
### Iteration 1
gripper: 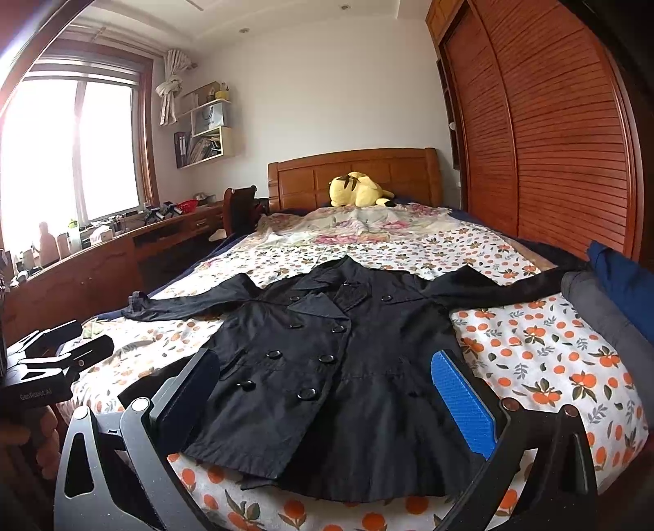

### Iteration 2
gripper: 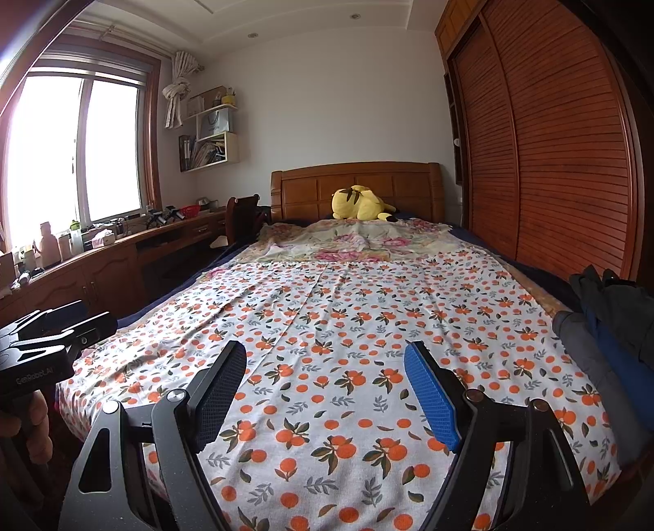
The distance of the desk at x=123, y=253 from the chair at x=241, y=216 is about 79.0 cm.
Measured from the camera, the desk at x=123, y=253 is 102.8 cm away.
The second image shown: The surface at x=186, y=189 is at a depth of 205.5 cm.
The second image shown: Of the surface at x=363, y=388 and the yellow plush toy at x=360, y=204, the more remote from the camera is the yellow plush toy at x=360, y=204.
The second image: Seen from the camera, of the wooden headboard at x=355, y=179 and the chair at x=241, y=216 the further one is the wooden headboard.
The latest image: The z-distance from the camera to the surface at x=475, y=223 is 145.3 cm.
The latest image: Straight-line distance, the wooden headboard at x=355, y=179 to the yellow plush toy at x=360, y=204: 32.2 cm.
